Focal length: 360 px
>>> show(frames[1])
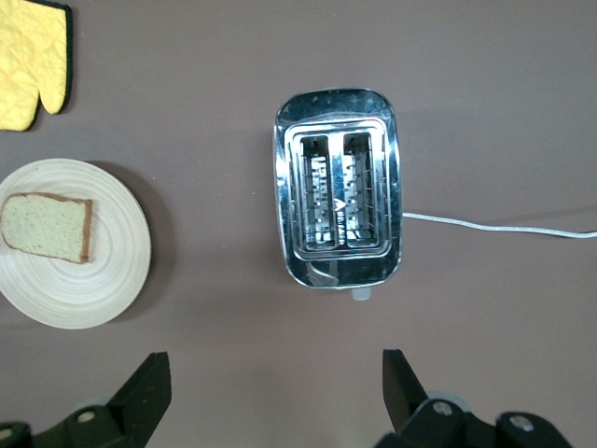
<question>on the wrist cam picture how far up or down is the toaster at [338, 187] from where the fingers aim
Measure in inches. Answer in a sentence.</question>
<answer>Moving 2.9 inches up aligns it.</answer>
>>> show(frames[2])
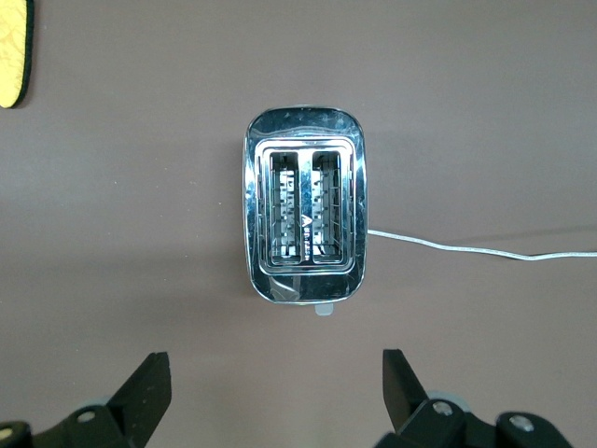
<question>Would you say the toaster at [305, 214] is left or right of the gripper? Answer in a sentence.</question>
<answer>It's right for the toaster at [305, 214].</answer>
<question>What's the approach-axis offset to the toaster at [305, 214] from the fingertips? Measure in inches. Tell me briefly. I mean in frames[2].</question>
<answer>11.6 inches ahead.</answer>
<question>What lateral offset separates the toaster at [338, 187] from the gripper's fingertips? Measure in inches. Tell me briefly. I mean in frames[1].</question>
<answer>Close to 2.4 inches right.</answer>
